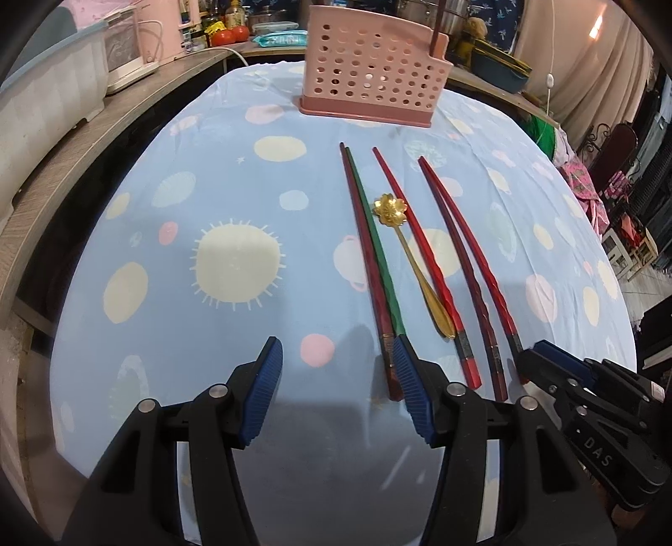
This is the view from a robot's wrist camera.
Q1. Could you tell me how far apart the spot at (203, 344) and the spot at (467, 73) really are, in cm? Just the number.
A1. 99.9

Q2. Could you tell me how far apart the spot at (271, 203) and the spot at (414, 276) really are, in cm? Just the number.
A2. 12.0

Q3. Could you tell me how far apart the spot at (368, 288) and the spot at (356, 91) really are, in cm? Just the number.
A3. 24.4

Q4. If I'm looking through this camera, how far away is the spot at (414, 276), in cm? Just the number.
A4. 17.3

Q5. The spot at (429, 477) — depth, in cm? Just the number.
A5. 10.5

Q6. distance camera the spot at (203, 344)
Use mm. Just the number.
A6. 133

